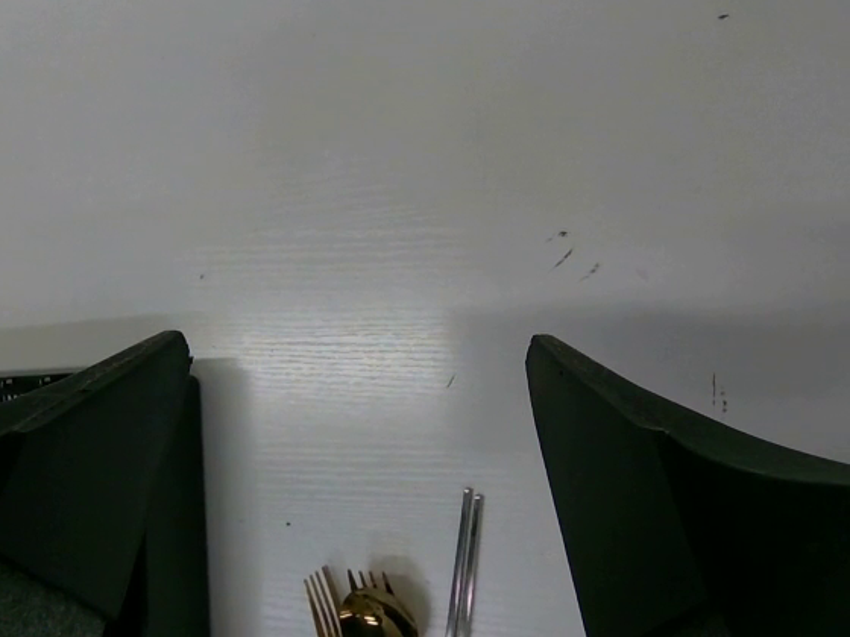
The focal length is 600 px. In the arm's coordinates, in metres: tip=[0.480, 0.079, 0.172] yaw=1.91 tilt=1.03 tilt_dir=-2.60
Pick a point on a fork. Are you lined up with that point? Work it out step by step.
Fork: pixel (322, 593)
Where the gripper would land if lowered straight down: (470, 347)
Gap right in the image: about -0.078 m
Gap up in the image: about -0.125 m
Image right, in the arm's axes = (cos(yaw), sin(yaw)) = (cos(1.91), sin(1.91)) = (-0.333, 0.943)
Image up, in the arm's axes = (-sin(yaw), cos(yaw)) = (-0.943, -0.333)
Move = gap right * image right + gap up * image up = -0.078 * (-0.333, 0.943) + (-0.125) * (-0.943, -0.333) = (0.144, -0.032) m
Target = tip + move = (0.480, 0.079) + (0.144, -0.032) = (0.624, 0.047) m
Distance to move = sqrt(0.144^2 + (-0.032)^2) = 0.148 m
Lined up (within 0.02 m)? 0.148 >= 0.02, so no
